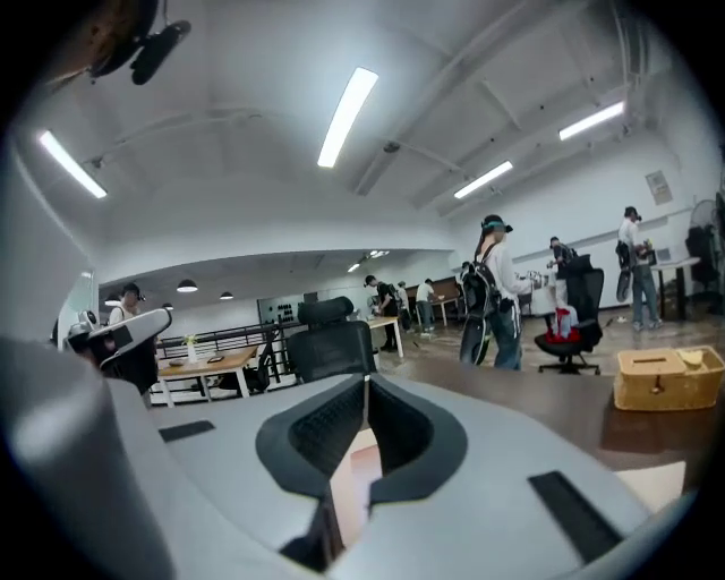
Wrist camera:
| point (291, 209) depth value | 2.73 meters |
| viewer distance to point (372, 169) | 2.65 meters |
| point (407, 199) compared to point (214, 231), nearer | point (214, 231) |
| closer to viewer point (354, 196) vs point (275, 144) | point (275, 144) |
